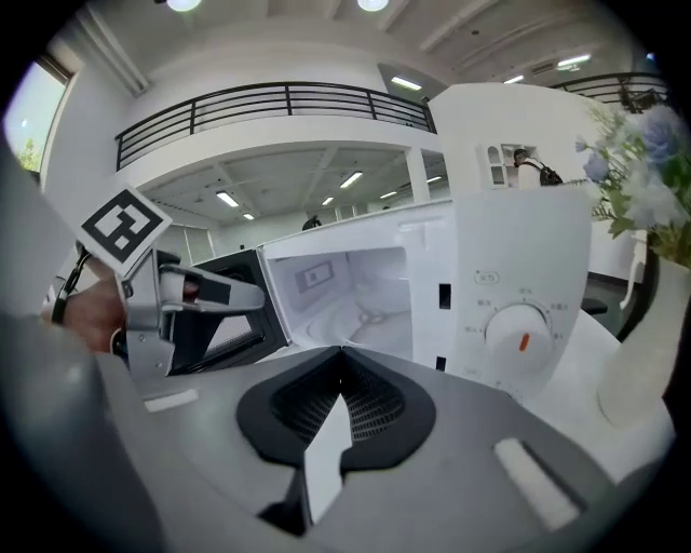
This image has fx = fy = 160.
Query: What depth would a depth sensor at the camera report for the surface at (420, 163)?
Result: Roughly 234.9 centimetres
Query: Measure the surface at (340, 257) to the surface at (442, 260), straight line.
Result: Roughly 38.6 centimetres
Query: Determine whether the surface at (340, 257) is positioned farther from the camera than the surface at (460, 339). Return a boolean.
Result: True
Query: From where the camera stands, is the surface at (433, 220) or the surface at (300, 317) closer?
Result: The surface at (433, 220)
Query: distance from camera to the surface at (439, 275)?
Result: Roughly 11.6 centimetres
